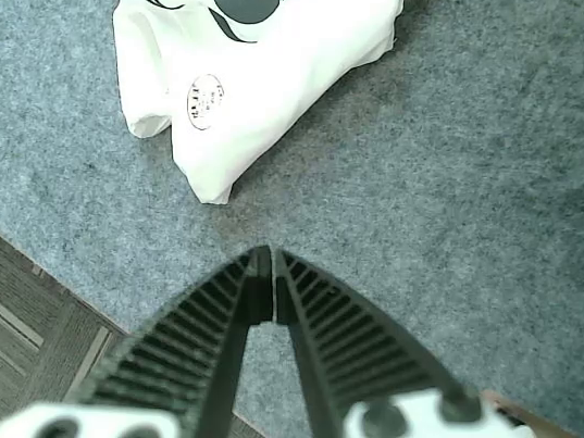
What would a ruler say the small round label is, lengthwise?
About 2.4 centimeters

